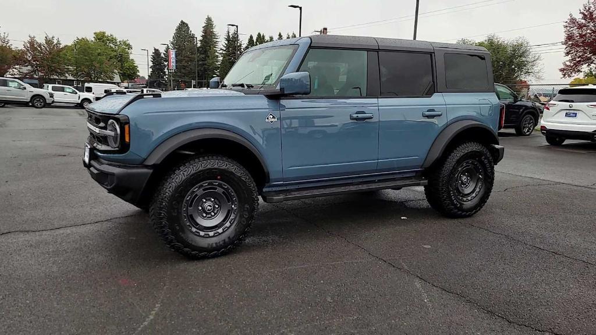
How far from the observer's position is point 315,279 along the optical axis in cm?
324

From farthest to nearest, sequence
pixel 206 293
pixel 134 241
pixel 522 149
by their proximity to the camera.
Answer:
pixel 522 149, pixel 134 241, pixel 206 293

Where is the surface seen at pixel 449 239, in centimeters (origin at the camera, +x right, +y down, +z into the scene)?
(152, 73, 418)

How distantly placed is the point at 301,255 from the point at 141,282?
1.35m

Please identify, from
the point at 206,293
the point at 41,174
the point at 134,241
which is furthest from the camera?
the point at 41,174

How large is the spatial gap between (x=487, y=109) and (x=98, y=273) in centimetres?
447

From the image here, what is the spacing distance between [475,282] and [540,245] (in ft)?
4.21

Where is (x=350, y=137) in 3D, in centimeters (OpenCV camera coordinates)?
(52, -30, 412)

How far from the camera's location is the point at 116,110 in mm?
3301

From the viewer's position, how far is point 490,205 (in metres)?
5.57

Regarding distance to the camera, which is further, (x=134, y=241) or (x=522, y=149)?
(x=522, y=149)

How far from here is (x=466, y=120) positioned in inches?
189

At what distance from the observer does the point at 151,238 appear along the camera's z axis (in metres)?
4.02

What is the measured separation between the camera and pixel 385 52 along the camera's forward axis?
4.39 meters

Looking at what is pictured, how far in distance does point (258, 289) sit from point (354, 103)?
2.05 meters

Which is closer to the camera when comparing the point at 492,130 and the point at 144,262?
the point at 144,262

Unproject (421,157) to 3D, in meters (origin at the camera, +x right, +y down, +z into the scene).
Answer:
(1.37, -0.11, 4.59)

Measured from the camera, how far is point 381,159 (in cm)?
436

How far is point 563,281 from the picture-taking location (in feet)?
10.7

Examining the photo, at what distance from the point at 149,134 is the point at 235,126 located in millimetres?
700

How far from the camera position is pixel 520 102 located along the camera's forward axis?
48.5 feet

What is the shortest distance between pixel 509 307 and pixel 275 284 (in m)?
1.66

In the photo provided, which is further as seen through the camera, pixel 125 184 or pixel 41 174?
pixel 41 174
